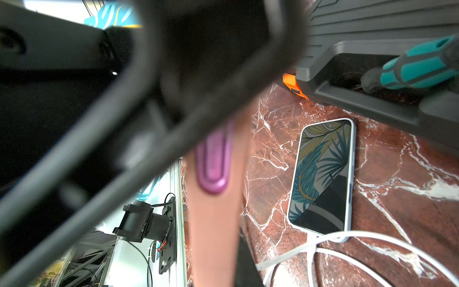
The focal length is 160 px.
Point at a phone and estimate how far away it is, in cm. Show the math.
Location: (321, 194)
Edges: (318, 234), (325, 121)
Apparent size = sqrt((325 - 318)**2 + (234 - 121)**2) = 113 px
True size ~ 14.9 cm
Depth = focal length * true size / apparent size = 160 * 14.9 / 113 = 21.1 cm
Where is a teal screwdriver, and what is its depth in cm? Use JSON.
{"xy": [397, 77], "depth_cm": 12.8}
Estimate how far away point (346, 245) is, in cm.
17.8
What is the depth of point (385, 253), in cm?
15.4
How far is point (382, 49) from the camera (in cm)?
16.2
